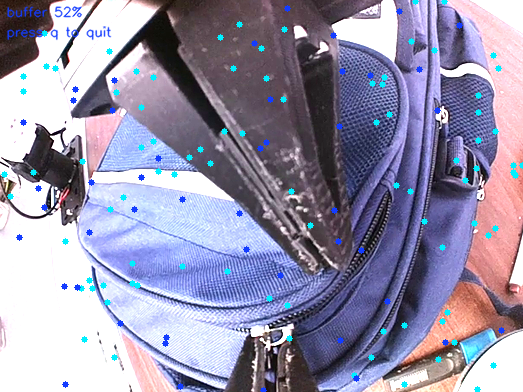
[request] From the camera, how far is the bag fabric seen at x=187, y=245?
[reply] about 4.7in
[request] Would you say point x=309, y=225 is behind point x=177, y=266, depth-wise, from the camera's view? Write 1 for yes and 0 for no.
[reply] 0
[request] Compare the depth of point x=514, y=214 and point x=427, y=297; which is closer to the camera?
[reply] point x=427, y=297
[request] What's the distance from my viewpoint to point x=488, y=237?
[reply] about 8.3in
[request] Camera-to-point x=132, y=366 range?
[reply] about 11.7in
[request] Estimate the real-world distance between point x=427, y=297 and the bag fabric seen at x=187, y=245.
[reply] about 4.8in
